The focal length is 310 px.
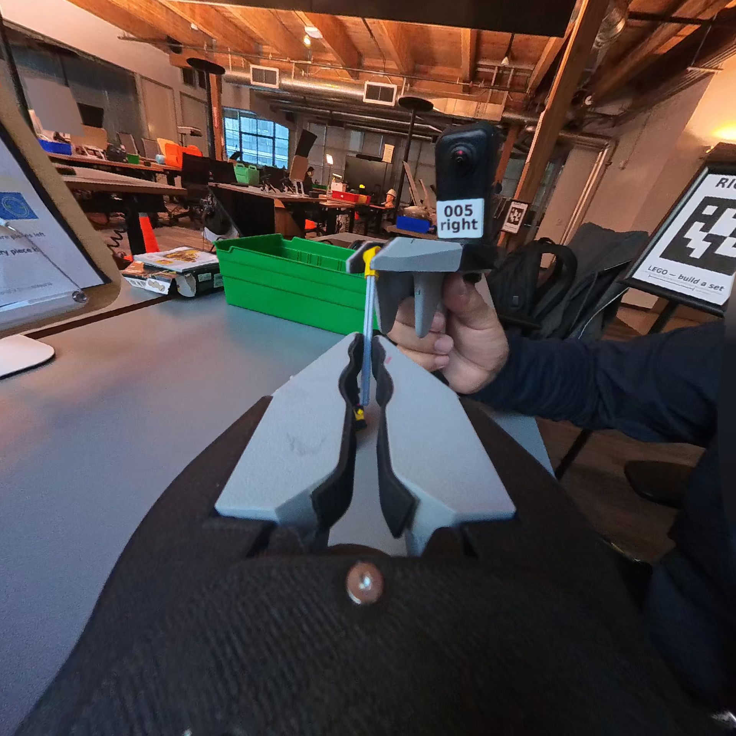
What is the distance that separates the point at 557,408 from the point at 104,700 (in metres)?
0.447

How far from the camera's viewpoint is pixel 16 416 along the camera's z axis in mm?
255

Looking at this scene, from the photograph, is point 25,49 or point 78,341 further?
point 25,49

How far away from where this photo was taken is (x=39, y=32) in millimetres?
4109

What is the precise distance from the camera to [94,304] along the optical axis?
32.5cm

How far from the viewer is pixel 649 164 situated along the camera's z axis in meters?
4.376

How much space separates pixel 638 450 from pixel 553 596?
224.0 cm

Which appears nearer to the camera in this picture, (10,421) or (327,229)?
(10,421)

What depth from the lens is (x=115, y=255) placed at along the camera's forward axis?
205.7 centimetres

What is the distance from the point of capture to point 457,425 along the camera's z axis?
85 millimetres

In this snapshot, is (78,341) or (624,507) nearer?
(78,341)

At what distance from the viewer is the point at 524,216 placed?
303.1cm

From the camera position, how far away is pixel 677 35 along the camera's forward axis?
3.429m

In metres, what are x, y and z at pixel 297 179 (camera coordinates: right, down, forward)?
(-0.749, -2.001, 3.286)

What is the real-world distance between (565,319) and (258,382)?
108.6 centimetres

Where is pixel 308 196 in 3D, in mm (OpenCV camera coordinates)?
(-686, -1979, 3554)

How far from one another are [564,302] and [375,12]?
382.8 cm

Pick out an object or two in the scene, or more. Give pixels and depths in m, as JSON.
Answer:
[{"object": "grey rod", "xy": [367, 338], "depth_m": 0.135}, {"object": "counter", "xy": [139, 398], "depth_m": 0.298}]
